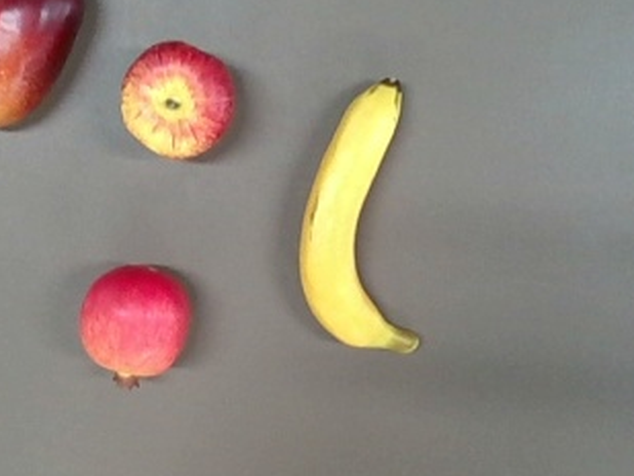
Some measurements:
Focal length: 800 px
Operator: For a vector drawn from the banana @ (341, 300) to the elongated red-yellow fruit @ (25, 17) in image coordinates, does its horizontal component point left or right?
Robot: left
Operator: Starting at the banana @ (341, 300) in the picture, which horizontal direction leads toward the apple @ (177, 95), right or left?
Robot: left
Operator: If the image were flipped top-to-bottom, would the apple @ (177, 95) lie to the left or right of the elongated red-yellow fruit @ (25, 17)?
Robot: right
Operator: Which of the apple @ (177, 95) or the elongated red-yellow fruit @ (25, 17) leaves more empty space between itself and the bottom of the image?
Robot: the elongated red-yellow fruit
